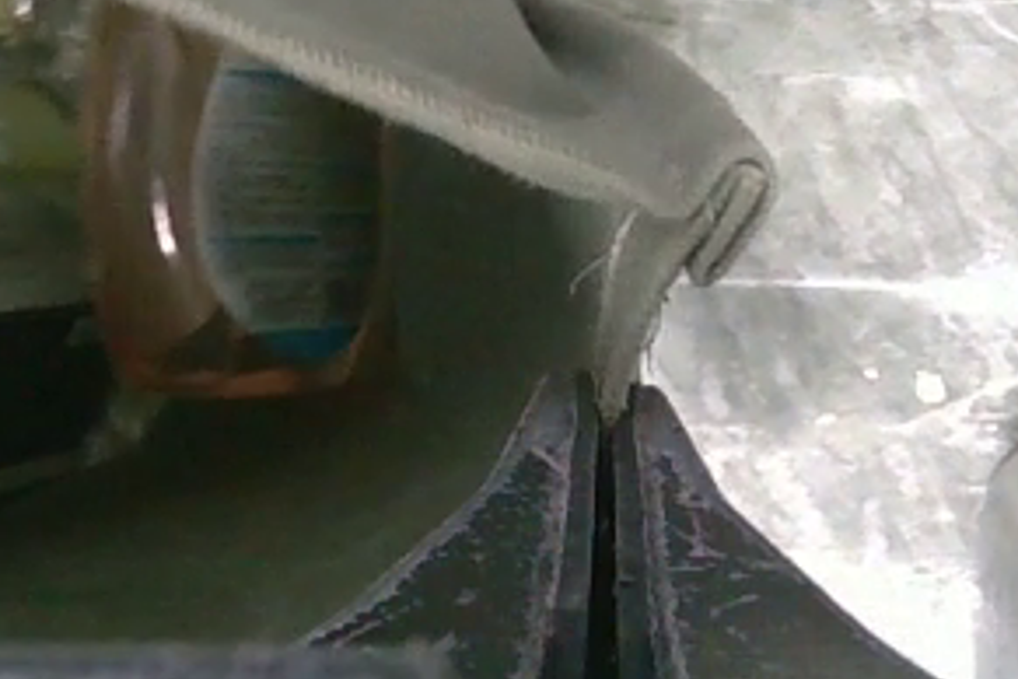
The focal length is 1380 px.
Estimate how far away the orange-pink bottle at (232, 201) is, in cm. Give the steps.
Real span ≈ 7.1 cm
Opposite edges: (85, 201), (379, 201)
Span in pixels = 379 - 85 = 294 px
Depth = focal length · real span / span in pixels = 1380 · 7.1 / 294 = 33.3 cm
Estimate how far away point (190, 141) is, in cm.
33.1
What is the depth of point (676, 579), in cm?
9.1
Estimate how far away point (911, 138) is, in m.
0.349
